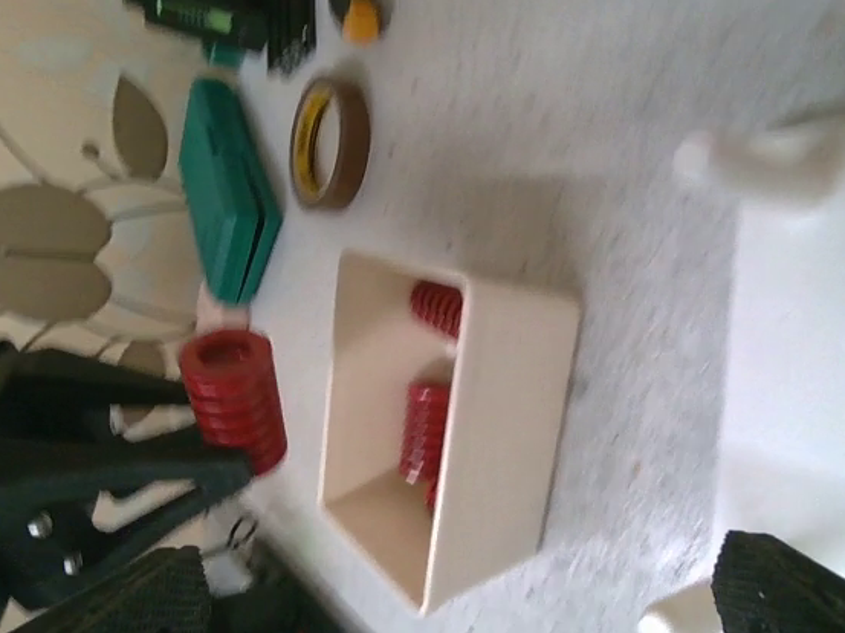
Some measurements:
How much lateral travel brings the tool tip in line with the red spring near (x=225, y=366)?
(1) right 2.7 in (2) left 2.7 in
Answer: (2)
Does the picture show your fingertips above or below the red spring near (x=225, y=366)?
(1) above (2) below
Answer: (2)
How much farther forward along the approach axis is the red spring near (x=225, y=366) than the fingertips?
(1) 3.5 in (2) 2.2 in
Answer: (1)
